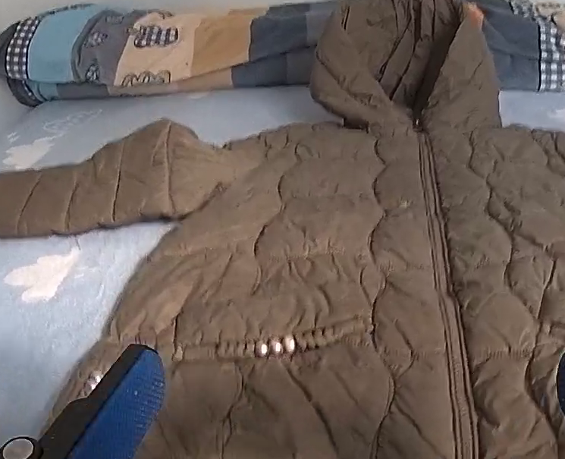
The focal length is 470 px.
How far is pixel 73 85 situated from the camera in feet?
3.319

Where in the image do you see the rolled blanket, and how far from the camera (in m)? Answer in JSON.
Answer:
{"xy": [123, 48], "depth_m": 0.975}

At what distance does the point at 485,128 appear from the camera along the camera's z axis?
1.935ft

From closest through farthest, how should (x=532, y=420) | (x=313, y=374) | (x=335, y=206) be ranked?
(x=532, y=420), (x=313, y=374), (x=335, y=206)

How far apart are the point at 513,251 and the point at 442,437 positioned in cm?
18.0

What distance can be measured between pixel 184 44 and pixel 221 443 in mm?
912

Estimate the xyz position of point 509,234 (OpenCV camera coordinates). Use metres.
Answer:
(0.199, 0.005, 0.377)

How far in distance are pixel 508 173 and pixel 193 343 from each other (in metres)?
0.377

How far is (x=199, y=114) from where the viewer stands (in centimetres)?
91.1

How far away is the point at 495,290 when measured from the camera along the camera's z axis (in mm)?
320

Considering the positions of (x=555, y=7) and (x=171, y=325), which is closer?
(x=171, y=325)

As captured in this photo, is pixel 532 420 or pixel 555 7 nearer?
pixel 532 420

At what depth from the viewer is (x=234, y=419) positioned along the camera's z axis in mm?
276

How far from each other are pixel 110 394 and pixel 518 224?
0.389 meters

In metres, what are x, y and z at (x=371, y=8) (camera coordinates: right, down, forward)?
(0.135, -0.361, 0.691)

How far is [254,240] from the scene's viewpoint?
413mm

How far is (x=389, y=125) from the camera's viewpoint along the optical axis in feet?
2.012

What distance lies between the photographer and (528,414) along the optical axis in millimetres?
241
